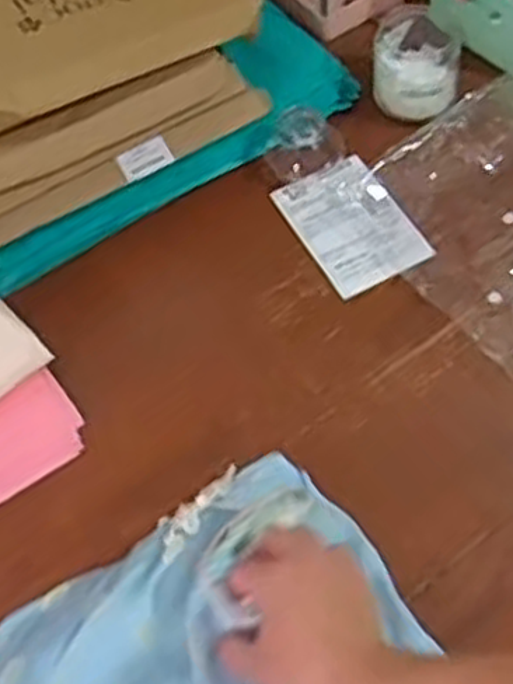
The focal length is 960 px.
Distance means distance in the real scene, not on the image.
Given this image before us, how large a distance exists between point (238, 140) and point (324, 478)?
1.210ft

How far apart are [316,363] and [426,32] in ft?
1.371

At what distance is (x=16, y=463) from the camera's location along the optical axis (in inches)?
32.38

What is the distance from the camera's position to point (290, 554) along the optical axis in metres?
0.652

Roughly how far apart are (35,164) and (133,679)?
0.449 m

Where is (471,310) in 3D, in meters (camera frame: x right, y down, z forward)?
(0.191, -0.028, 0.838)

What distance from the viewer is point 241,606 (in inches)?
26.35

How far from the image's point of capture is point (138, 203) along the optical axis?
0.954 metres

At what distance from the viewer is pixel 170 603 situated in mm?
728

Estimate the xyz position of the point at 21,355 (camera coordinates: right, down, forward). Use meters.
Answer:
(-0.194, 0.009, 0.838)

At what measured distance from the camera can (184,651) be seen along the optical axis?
706 mm

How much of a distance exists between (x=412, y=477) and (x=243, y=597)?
19.0cm

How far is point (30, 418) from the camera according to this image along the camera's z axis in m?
0.835

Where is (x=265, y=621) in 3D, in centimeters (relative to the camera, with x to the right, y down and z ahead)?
(0.8, 17.7, 63.1)

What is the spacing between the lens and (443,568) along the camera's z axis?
2.420 ft

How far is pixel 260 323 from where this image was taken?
2.905 ft

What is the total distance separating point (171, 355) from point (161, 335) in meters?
0.023

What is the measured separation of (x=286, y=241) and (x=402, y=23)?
29.5 cm
